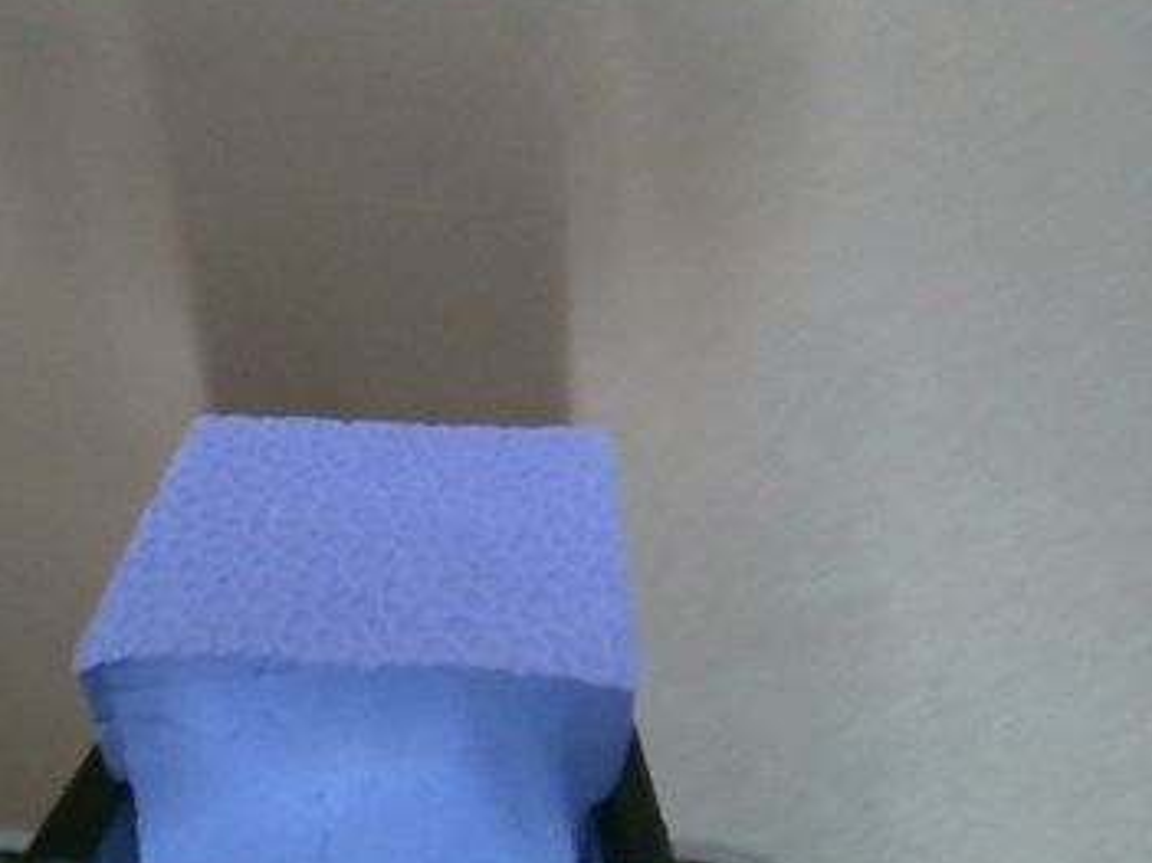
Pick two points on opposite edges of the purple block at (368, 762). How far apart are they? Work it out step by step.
True size ≈ 5.4 cm
Opposite edges: (110, 756), (619, 768)
Size in the image = sqrt((619 - 110)^2 + (768 - 756)^2) = 509 px
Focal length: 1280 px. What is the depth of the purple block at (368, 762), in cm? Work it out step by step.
Distance from the camera = focal length * true size / size in the image = 1280 * 5.4 / 509 = 13.6 cm
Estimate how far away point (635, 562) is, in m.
0.229
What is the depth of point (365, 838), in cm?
13.6
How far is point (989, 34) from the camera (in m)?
0.198
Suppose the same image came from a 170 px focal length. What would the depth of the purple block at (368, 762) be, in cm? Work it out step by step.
Distance from the camera = focal length * true size / size in the image = 170 * 5.4 / 509 = 1.8 cm
